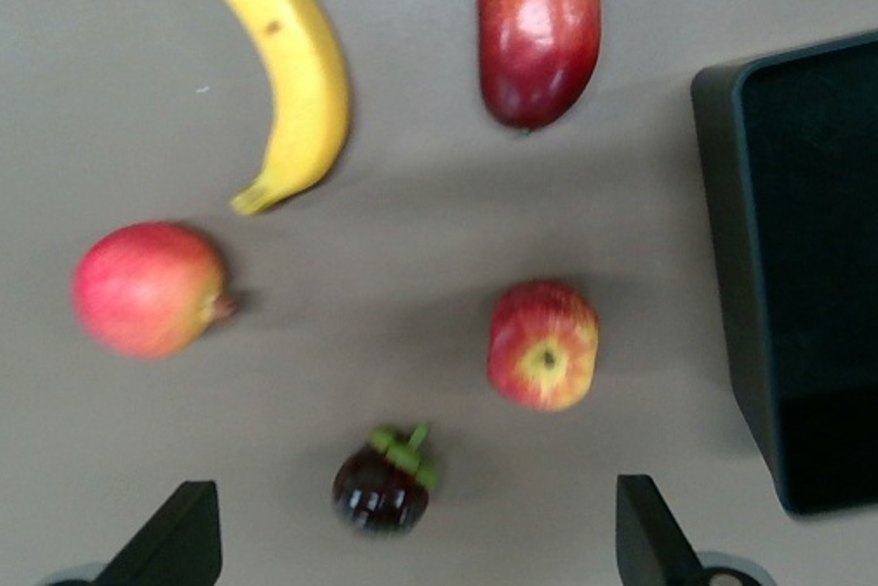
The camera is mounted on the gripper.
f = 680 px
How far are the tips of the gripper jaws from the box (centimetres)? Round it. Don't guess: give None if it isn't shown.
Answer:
Roughly 25 centimeters.
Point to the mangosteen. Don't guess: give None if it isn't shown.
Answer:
column 381, row 486
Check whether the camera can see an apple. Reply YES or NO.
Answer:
YES
